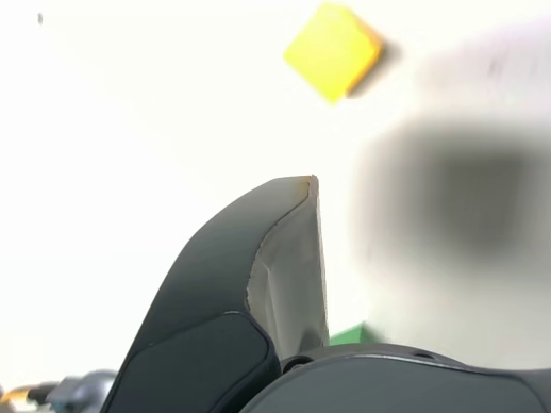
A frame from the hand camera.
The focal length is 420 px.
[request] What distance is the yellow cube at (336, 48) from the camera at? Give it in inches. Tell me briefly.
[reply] Roughly 9.2 inches from the viewpoint.
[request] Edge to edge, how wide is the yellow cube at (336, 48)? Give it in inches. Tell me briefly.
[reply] Looks like 1.7 inches.
